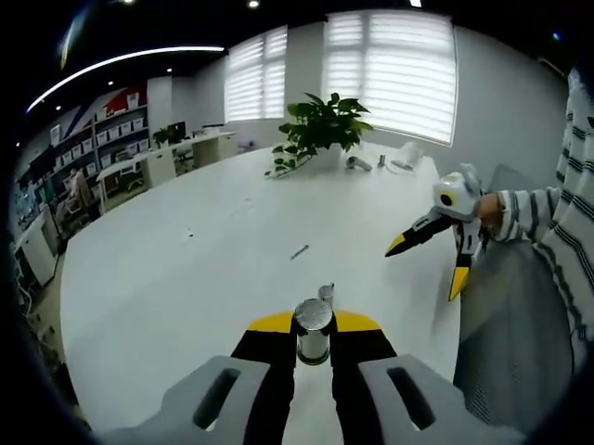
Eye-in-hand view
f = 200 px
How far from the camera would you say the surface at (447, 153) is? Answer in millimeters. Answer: I'd estimate 1727mm.
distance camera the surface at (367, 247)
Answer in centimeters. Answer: 40.8cm.
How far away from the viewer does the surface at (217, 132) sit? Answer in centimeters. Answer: The surface at (217, 132) sits about 299.4cm away.
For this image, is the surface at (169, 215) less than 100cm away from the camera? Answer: Yes
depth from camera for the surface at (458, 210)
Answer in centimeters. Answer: It's roughly 23.1cm from the lens.
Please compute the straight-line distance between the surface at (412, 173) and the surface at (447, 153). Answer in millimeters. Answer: 1405mm or so.
